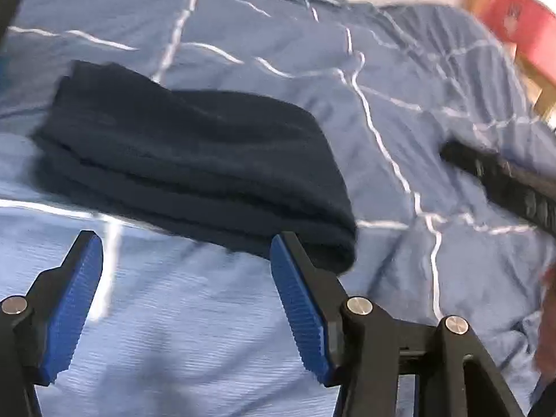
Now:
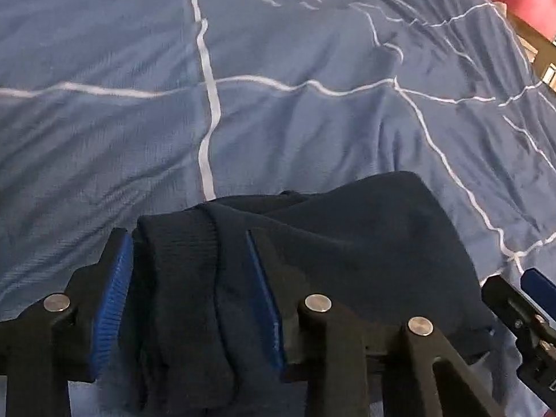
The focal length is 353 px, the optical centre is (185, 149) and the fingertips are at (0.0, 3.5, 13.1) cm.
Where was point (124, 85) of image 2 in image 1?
[113, 39]
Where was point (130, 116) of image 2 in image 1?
[108, 56]
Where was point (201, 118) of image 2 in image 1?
[153, 61]
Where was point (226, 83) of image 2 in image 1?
[183, 45]
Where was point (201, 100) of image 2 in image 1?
[158, 51]
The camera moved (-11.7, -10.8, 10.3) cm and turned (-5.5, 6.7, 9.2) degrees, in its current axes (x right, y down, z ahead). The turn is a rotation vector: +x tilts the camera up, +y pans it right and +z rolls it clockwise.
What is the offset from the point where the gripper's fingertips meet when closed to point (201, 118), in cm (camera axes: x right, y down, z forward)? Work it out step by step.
Match in image 1: (153, 61)
Lens distortion: small
Without the rotation = (153, 61) rotated by (5.5, -6.7, -9.2) degrees = (92, 32)
Disparity in x = 92 - 201 = -109 px
Pixels from centre = 92 - 185 = -93 px
Depth = (focal length * move right - pixels from centre * move ahead) / disparity = (353 * (-11.7) - (-93) * 10.3) / (-109) = (-4130.1 - (-957.9)) / (-109) = -3172.2 / (-109) = 29.1 cm
Right of the camera = (x - centre x) * depth / focal length = (201 - 185) * 29.1 / 353 = 1.3 cm
Down from the camera = (y - centre y) * depth / focal length = (118 - 149) * 29.1 / 353 = -2.6 cm
Offset = (right, down, depth) - fingertips = (1.3, -2.6, 29.1) - (0.0, 3.5, 13.1) = (1.3, -6.1, 16.0) cm
Between the fingers? no
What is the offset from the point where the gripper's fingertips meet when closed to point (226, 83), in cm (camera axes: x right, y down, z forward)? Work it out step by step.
Match in image 1: (183, 45)
Lens distortion: small
Without the rotation = (183, 45) rotated by (5.5, -6.7, -9.2) degrees = (121, 11)
Disparity in x = 121 - 226 = -105 px
Pixels from centre = 121 - 185 = -64 px
Depth = (focal length * move right - pixels from centre * move ahead) / disparity = (353 * (-11.7) - (-64) * 10.3) / (-105) = (-4130.1 - (-659.2)) / (-105) = -3470.9 / (-105) = 33.1 cm
Right of the camera = (x - centre x) * depth / focal length = (226 - 185) * 33.1 / 353 = 3.8 cm
Down from the camera = (y - centre y) * depth / focal length = (83 - 149) * 33.1 / 353 = -6.2 cm
Offset = (right, down, depth) - fingertips = (3.8, -6.2, 33.1) - (0.0, 3.5, 13.1) = (3.8, -9.7, 20.0) cm
Between the fingers? no
